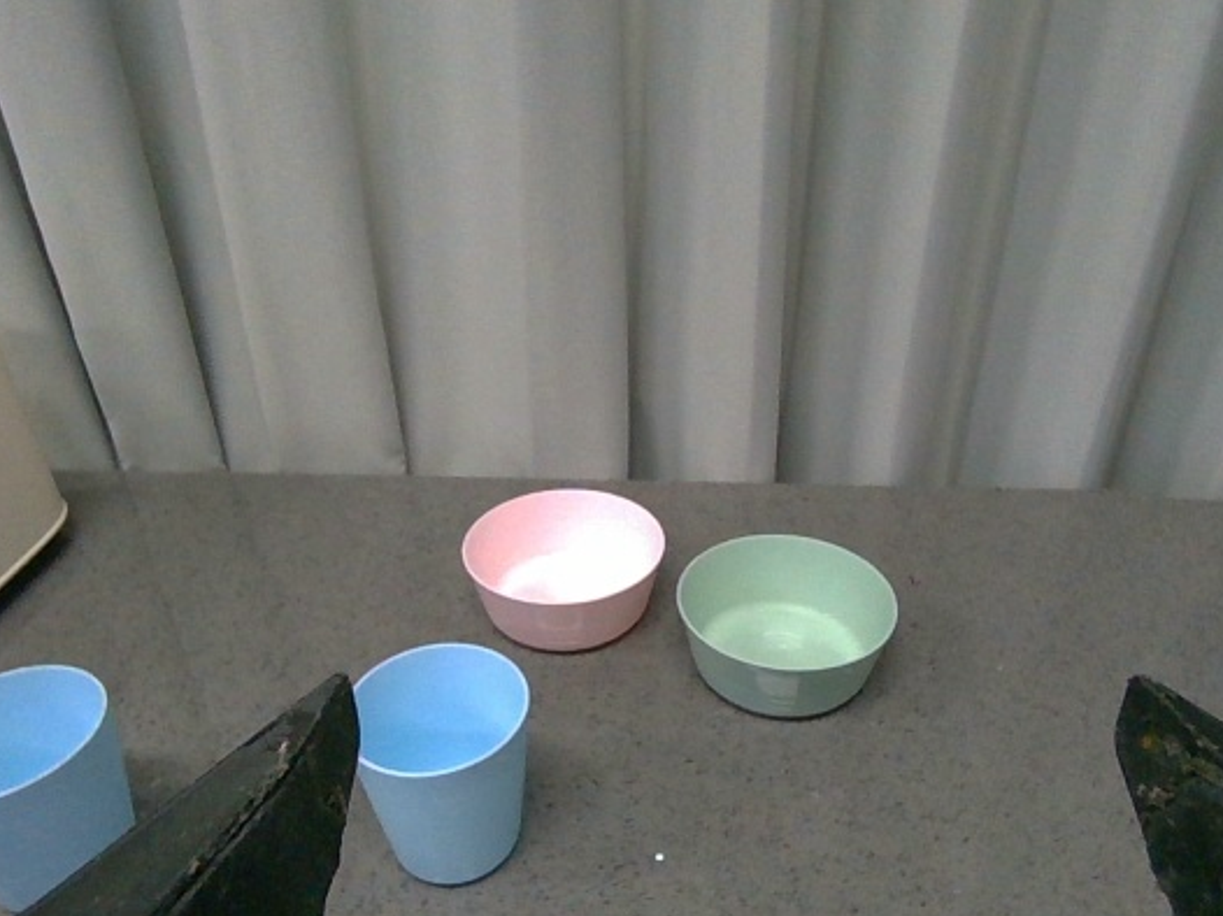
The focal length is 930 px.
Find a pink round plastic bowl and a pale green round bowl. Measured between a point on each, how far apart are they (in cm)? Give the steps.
Pink round plastic bowl: at (561, 561), depth ≈ 60.3 cm
Pale green round bowl: at (789, 614), depth ≈ 55.4 cm
Offset across the image ≈ 14.3 cm
Depth offset = 60.3 - 55.4 = 4.9 cm
Distance = √(offset across the image² + depth offset²) = √(14.3² + 4.9²) = 15.1 cm
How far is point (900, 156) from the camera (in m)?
0.60
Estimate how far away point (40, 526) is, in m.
0.60
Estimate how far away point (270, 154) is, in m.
0.57
